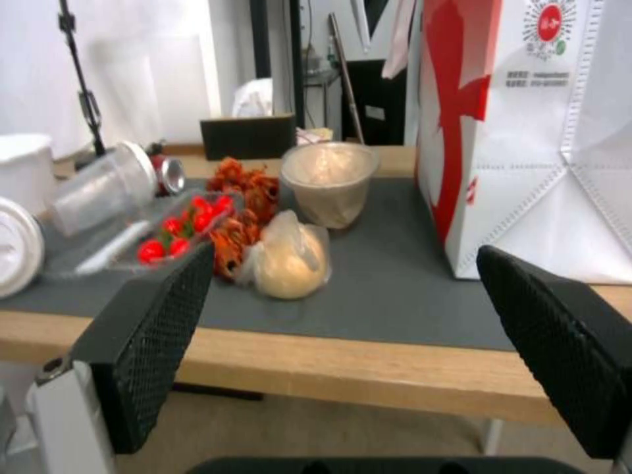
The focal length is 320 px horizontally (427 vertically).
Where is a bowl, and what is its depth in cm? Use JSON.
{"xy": [339, 198], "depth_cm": 41.7}
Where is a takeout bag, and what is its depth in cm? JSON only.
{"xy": [523, 168], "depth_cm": 29.9}
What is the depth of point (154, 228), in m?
0.446
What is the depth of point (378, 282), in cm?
34.9
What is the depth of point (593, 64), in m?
0.270
